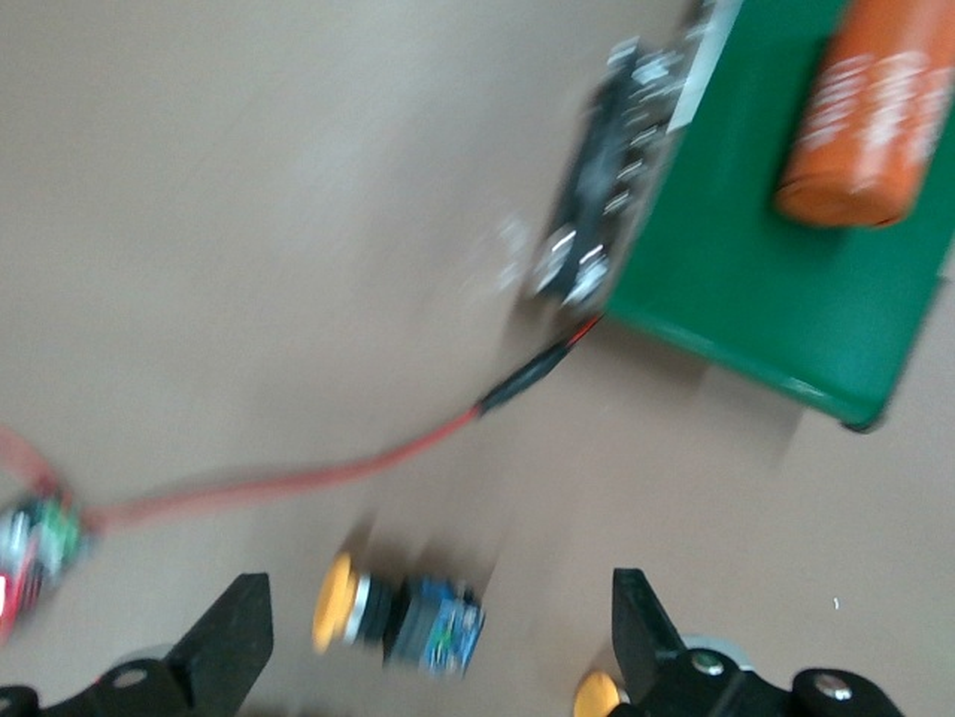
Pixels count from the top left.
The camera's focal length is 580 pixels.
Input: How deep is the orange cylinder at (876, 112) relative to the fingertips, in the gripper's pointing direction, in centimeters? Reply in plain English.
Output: Looking down the gripper's axis, the fingertips are behind the orange cylinder at (876, 112) by 7.3 cm.
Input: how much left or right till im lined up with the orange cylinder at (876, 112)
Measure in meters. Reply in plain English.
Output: The lateral shift required before the jaws line up with the orange cylinder at (876, 112) is 0.164 m right.
